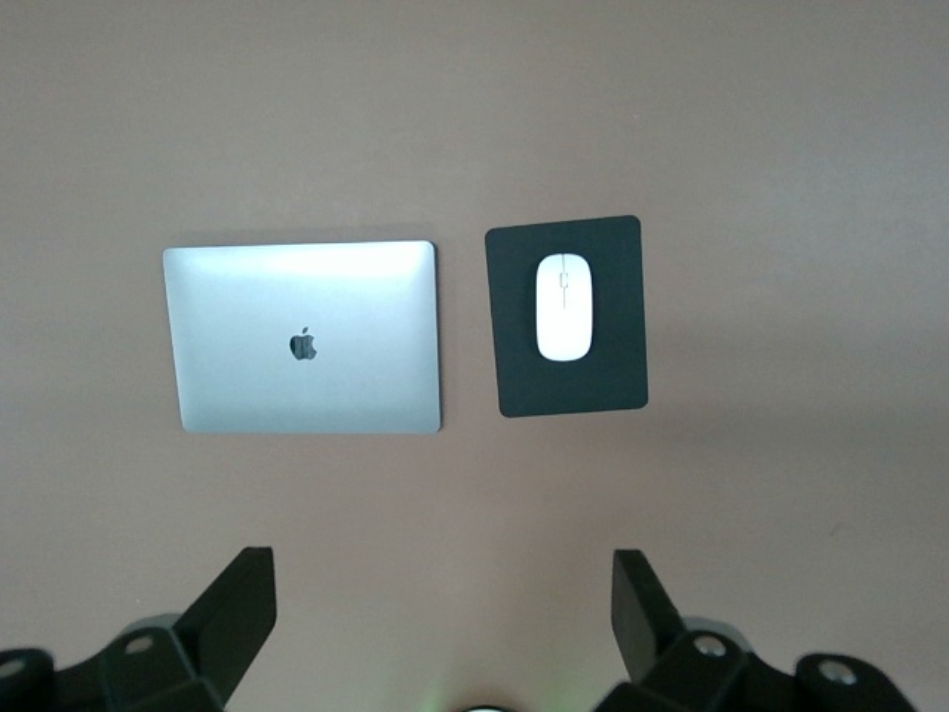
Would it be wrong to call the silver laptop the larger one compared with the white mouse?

no

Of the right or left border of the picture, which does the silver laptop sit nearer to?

left

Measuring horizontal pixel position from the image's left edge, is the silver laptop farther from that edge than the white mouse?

no

